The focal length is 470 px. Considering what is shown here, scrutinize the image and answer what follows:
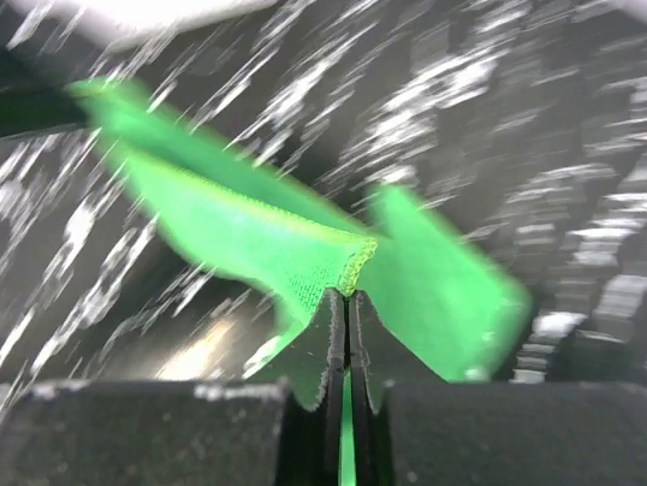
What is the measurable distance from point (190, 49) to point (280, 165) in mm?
169

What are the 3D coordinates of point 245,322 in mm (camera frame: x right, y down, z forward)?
(-67, 70, 418)

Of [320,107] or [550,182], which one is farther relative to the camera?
[320,107]

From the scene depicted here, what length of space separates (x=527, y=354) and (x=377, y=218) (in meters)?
0.177

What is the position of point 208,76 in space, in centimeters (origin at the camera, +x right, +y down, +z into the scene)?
(-11.8, -17.2, 49.2)

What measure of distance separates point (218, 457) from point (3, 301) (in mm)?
497

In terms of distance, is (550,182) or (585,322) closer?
(585,322)

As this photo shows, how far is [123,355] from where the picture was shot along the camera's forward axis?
0.418 meters

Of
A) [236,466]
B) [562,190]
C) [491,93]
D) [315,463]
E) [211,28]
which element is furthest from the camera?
[211,28]

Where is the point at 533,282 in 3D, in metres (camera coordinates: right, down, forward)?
(0.187, 0.035, 0.409)

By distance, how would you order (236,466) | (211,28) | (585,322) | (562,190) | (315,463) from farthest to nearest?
(211,28)
(562,190)
(585,322)
(315,463)
(236,466)

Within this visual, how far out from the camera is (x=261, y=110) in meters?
0.477

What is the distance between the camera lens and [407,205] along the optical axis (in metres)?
0.437

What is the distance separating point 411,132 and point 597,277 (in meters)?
0.217

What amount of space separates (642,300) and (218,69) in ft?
1.525

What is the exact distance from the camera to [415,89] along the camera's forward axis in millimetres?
471

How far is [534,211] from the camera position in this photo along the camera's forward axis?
0.427 meters

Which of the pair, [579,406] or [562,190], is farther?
[562,190]

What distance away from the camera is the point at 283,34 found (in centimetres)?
50.1

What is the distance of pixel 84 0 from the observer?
526 mm

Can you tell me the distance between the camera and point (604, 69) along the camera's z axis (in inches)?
18.27

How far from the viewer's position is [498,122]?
455 mm

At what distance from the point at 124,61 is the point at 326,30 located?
0.707 feet
